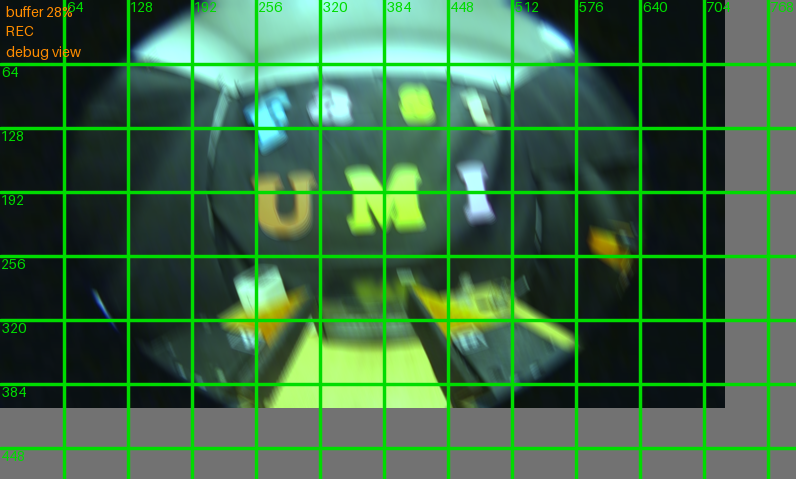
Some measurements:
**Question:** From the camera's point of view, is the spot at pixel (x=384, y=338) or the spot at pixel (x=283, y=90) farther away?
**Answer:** the spot at pixel (x=283, y=90)

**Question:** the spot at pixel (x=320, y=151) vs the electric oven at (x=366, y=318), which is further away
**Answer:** the spot at pixel (x=320, y=151)

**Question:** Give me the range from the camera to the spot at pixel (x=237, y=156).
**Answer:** 0.885 m

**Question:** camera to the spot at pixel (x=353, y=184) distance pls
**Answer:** 0.922 m

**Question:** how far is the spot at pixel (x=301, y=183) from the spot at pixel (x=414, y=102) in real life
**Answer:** 0.800 m

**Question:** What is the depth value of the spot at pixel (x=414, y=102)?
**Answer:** 0.939 m

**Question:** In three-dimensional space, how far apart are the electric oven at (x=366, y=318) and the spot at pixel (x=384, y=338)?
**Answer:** 0.102 m

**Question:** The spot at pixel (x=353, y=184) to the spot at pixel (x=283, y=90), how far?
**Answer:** 0.808 m

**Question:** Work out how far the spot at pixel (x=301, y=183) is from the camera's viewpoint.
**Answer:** 0.907 m

